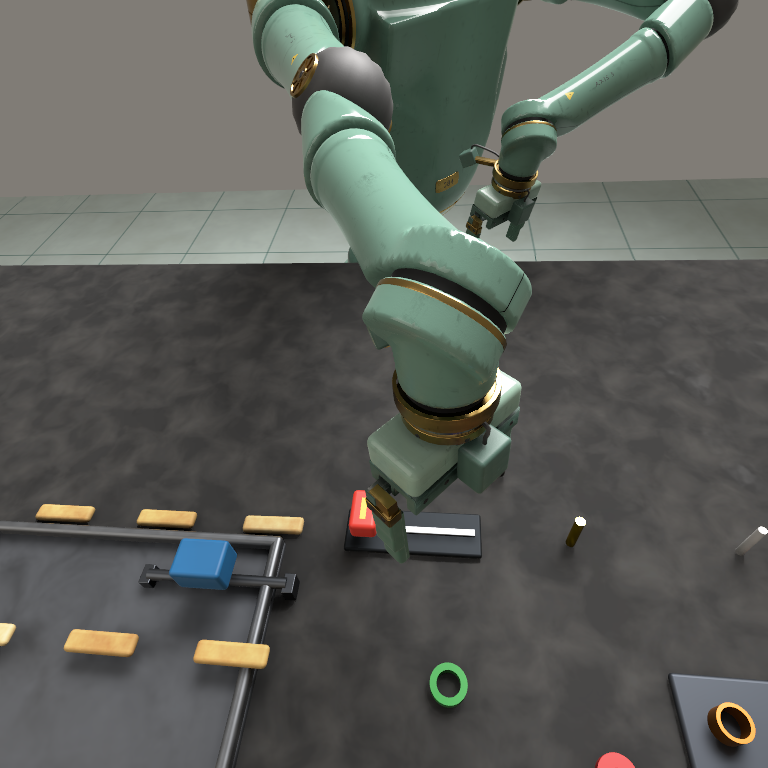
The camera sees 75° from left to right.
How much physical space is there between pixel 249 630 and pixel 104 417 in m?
0.398

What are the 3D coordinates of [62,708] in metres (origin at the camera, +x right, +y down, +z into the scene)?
(-0.297, 0.300, 0.460)

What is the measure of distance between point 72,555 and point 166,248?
213.4 cm

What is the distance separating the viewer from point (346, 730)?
1.441 feet

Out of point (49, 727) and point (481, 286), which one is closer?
point (481, 286)

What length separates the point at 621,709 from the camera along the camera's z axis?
0.435 metres

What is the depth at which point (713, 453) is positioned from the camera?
1.960ft

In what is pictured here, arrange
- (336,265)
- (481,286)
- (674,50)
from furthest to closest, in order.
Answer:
(336,265) → (674,50) → (481,286)

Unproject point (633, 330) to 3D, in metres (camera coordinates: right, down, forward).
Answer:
(0.374, -0.080, 0.746)

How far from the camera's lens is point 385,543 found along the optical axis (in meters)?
0.385

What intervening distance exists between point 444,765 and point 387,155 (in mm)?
493

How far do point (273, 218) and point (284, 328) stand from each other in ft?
6.235

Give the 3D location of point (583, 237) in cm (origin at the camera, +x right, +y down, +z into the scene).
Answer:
(88.4, -64.9, 220.4)

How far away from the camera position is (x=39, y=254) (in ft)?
8.004

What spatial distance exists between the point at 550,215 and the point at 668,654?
2.215m

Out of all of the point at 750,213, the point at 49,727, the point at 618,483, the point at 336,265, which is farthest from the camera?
the point at 750,213

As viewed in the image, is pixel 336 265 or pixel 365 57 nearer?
pixel 365 57

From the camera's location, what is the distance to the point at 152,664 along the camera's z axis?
47.9 centimetres

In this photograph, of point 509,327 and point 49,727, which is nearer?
point 509,327

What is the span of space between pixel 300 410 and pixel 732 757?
0.557 meters

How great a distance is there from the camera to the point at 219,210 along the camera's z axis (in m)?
2.605

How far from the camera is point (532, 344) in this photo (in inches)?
29.21

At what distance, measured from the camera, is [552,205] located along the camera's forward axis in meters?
2.401
